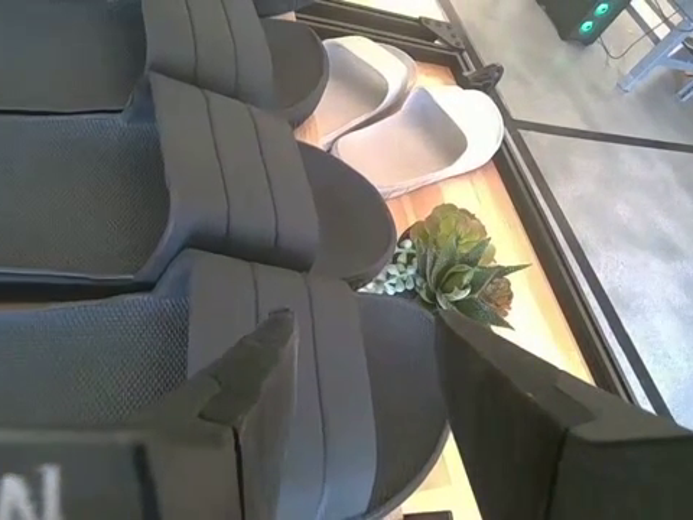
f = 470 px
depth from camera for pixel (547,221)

Its depth is about 22.2in.

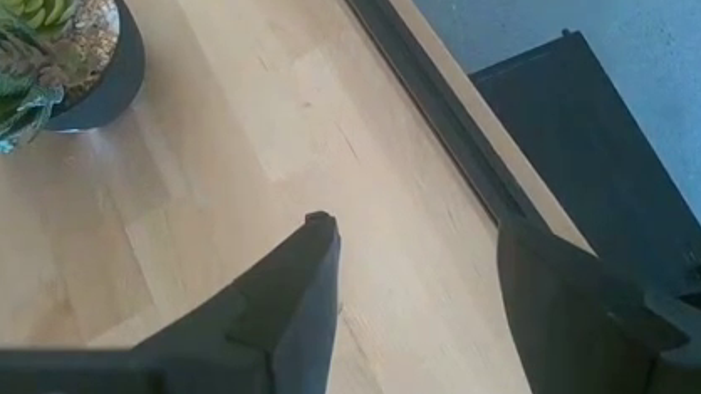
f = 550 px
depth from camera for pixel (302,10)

Its depth is about 14.4in.

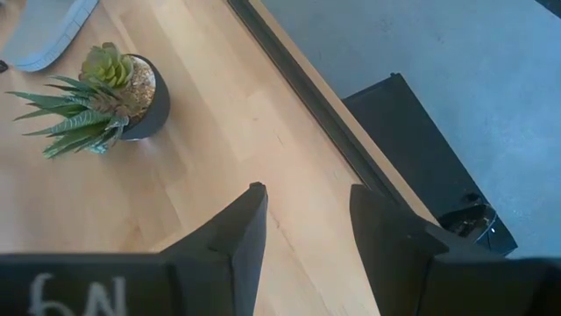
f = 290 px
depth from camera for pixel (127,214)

Its depth is about 13.4in.

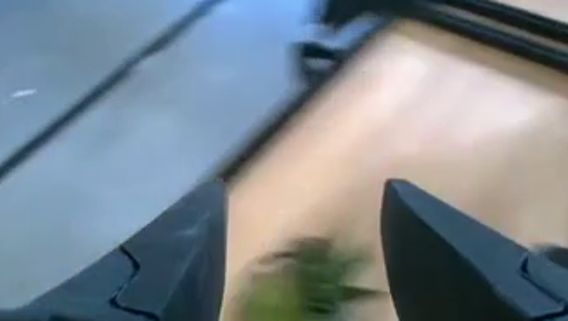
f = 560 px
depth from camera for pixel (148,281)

Its depth is about 2.6in.

